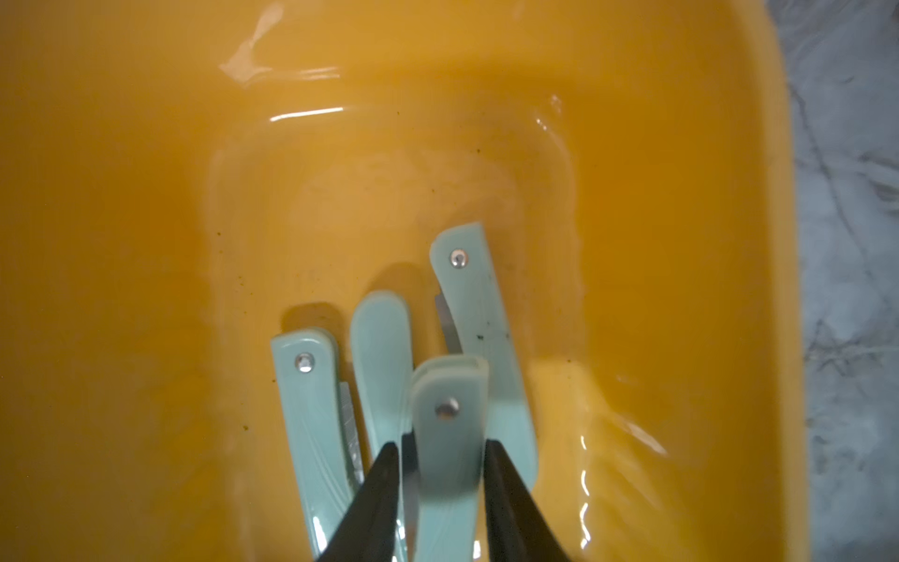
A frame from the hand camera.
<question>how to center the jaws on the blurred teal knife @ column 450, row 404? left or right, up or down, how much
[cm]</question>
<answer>right 0.1 centimeters, up 2.5 centimeters</answer>
